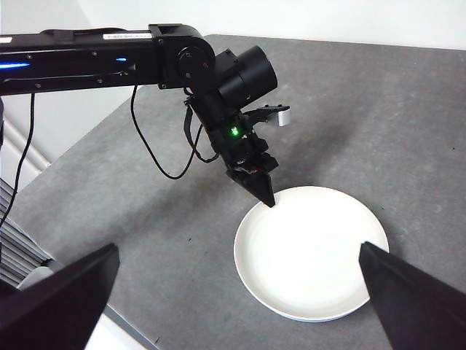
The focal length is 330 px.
(1) I need the distance between the fingertips and the white plate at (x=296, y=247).
A) 38.2 cm
B) 22.1 cm
Solution: A
